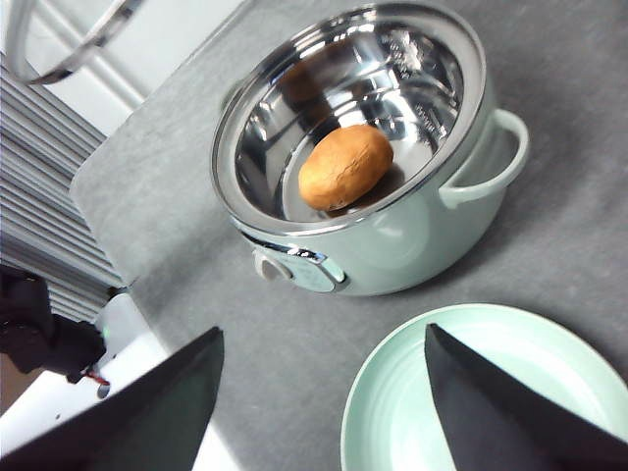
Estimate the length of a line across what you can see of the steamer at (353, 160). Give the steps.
Real size: about 21.6 cm
Edges: (235, 225), (491, 87)
Size in pixels = sqrt((491 - 235)^2 + (225 - 87)^2) = 291 px
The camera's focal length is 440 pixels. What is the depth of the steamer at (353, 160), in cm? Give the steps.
Depth = focal length * real size / size in pixels = 440 * 21.6 / 291 = 32.7 cm
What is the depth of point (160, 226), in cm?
60.8
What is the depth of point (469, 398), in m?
0.094
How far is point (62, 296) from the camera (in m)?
1.566
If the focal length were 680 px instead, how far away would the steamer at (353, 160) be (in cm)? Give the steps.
Depth = focal length * real size / size in pixels = 680 * 21.6 / 291 = 50.5 cm
